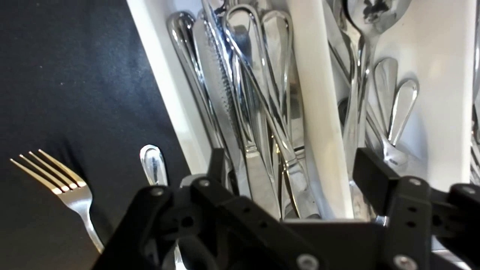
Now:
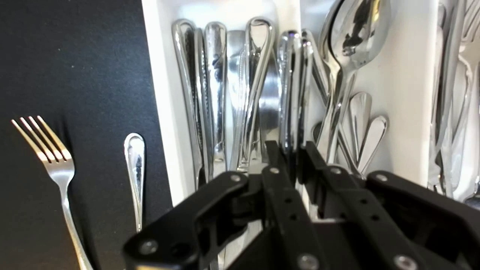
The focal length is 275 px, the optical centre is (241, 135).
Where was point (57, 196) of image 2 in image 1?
[80, 224]
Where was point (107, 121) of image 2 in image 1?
[116, 137]
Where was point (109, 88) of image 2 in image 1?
[109, 101]
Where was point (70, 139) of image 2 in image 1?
[79, 164]
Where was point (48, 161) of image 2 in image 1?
[61, 191]
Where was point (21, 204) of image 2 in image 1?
[43, 238]
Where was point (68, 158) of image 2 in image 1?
[82, 185]
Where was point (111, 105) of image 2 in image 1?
[116, 120]
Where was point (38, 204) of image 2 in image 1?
[61, 234]
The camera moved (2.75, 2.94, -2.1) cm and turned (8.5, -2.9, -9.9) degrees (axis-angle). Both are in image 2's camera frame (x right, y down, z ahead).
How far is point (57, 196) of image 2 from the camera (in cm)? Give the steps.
Same point in image 1: (80, 224)
Lens distortion: small
Corrected for the turn = (80, 224) rotated by (-8.5, 2.9, 9.9) degrees = (74, 239)
Parallax in y = 239 - 196 = 43 px
Pixels from centre = 239 - 135 = 104 px
Depth = (focal length × move down - pixels from centre × move ahead) / parallax = (275 × 2.94 - 104 × (-2.1)) / 43 = (808.5 - (-218.4)) / 43 = 1026.9 / 43 = 23.9 cm
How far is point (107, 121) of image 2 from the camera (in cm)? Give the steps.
Same point in image 1: (116, 137)
Lens distortion: small
Corrected for the turn = (116, 137) rotated by (-8.5, 2.9, 9.9) degrees = (130, 157)
Parallax in y = 157 - 121 = 36 px
Pixels from centre = 157 - 135 = 22 px
Depth = (focal length × move down - pixels from centre × move ahead) / parallax = (275 × 2.94 - 22 × (-2.1)) / 36 = (808.5 - (-46.2)) / 36 = 854.7 / 36 = 23.7 cm
